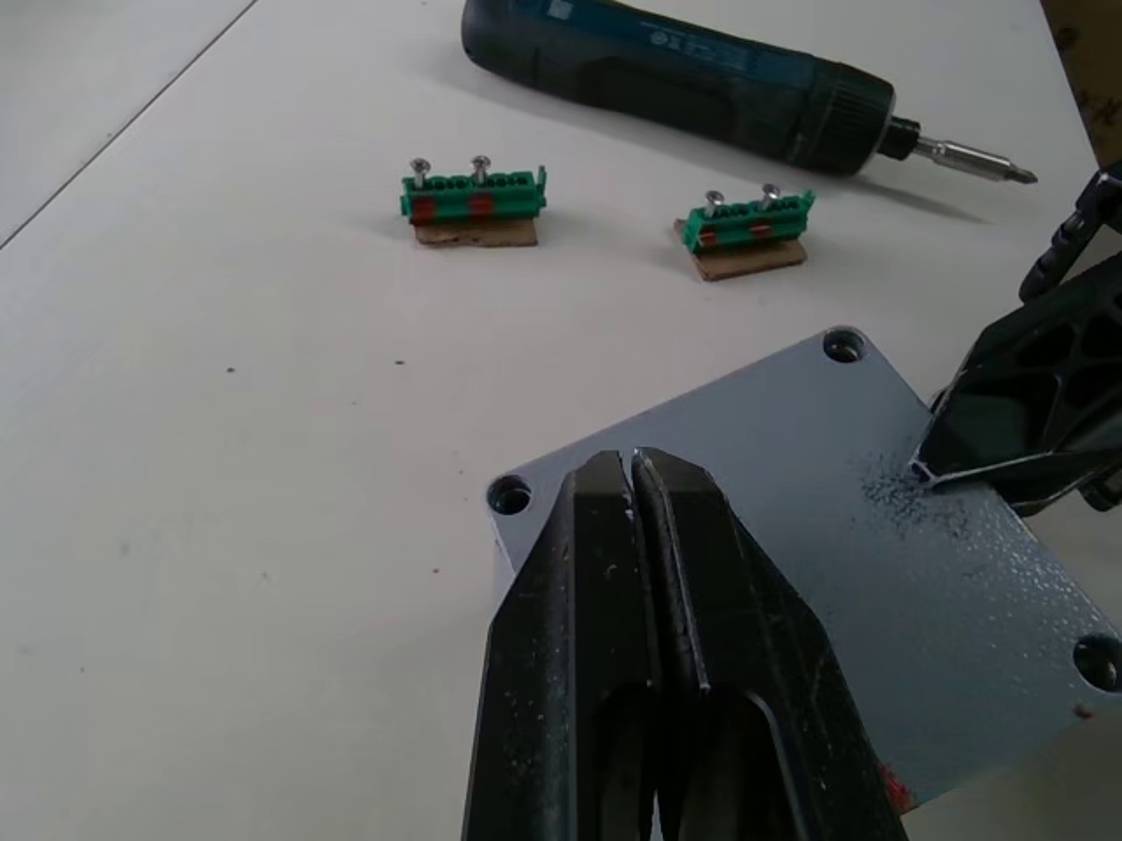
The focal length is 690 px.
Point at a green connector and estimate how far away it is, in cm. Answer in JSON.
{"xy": [719, 226], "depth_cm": 22.7}
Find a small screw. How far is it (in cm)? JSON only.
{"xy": [418, 165], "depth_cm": 21.8}
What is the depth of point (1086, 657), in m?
0.101
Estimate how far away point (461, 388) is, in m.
0.197
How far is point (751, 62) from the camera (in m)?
0.248
